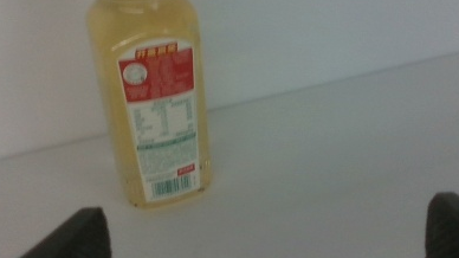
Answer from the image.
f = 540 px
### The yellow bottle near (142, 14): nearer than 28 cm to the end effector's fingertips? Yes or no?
Yes

